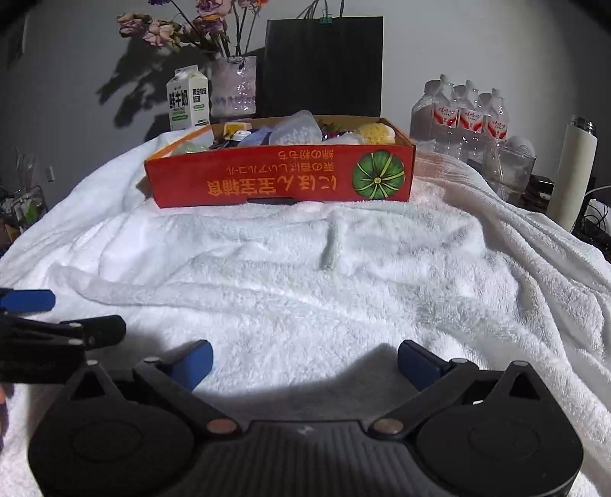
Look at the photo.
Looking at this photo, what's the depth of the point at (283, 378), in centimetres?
14.1 cm
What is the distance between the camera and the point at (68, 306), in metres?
0.181 m
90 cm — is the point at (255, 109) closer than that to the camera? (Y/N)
Y
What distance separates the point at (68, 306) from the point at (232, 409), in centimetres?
18.2 cm
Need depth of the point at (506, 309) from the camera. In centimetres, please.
17.6 cm
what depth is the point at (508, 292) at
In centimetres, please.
18.5 cm
